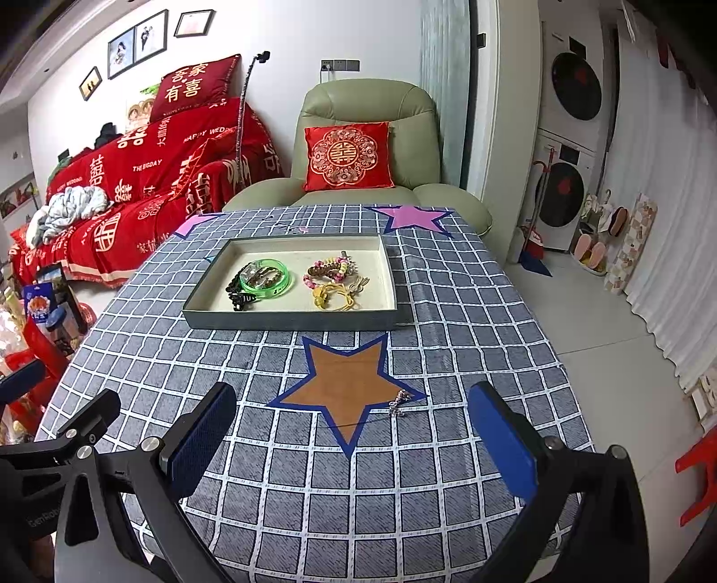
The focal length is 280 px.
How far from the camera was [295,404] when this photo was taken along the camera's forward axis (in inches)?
10.61

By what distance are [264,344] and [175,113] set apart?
1940mm

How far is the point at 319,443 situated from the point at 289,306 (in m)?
0.200

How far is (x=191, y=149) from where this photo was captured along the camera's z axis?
52.37 inches

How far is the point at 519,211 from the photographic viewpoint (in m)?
1.242

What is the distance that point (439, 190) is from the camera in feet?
3.275

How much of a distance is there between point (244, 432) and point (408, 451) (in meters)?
0.161

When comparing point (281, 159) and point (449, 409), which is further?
point (281, 159)

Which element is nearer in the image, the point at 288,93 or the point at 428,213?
the point at 428,213

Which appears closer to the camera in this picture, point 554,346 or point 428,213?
point 428,213

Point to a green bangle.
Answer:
(265, 279)

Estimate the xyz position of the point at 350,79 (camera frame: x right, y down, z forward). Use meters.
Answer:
(-0.005, -1.242, 1.134)

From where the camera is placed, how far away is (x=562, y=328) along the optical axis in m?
1.118

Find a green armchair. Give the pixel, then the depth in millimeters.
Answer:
(412,144), 1184 millimeters

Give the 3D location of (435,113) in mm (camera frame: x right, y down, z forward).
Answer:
(460, -1046, 1179)

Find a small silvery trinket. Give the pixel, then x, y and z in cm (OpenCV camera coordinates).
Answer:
(398, 402), at (4.8, 9.9, 26.8)

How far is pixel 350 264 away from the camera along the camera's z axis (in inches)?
17.44

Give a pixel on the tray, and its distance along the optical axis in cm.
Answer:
(287, 319), 33.4 cm

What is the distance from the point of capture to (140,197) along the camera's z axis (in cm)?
141.6

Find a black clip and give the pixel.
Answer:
(240, 302)

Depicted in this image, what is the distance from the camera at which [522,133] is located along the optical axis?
94.8cm

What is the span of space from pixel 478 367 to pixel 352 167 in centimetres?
107.3
